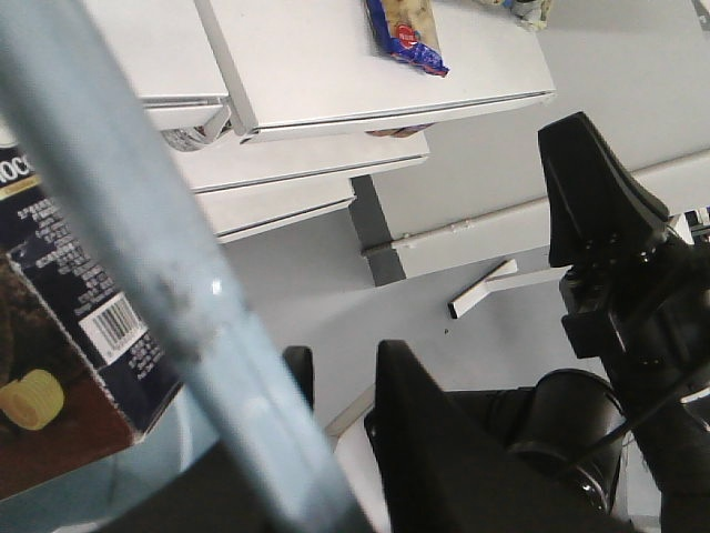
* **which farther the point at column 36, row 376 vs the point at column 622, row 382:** The point at column 622, row 382
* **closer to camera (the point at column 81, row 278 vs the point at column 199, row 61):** The point at column 81, row 278
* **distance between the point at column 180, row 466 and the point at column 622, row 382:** 230 mm
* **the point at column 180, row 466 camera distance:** 198 mm
